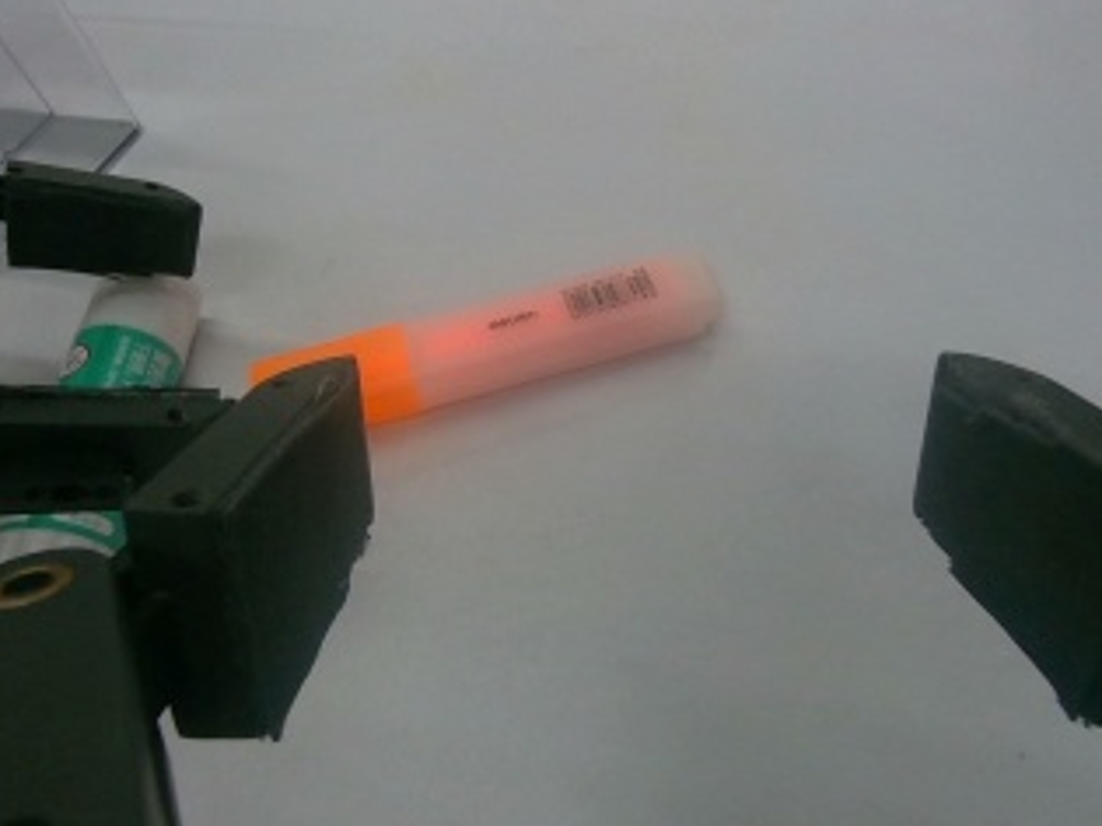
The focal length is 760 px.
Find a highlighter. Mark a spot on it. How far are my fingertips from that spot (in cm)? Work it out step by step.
Where the fingertips would meet: pixel (650, 450), depth ≈ 11.2 cm
Highlighter: pixel (620, 309), depth ≈ 19.2 cm
Forward = object depth − fingertip depth = 19.2 − 11.2 = 8.0 cm
Right of the fingertips ≈ -0.1 cm
Down from the fingertips ≈ -3.1 cm
Straight-line distance = √(forward² + right² + down²) = √(8.0² + (-0.1)² + (-3.1)²) = 8.6 cm
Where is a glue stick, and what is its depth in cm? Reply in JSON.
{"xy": [131, 344], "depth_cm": 18.8}
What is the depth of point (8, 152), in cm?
24.5
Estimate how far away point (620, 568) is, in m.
0.168
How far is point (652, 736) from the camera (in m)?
0.147
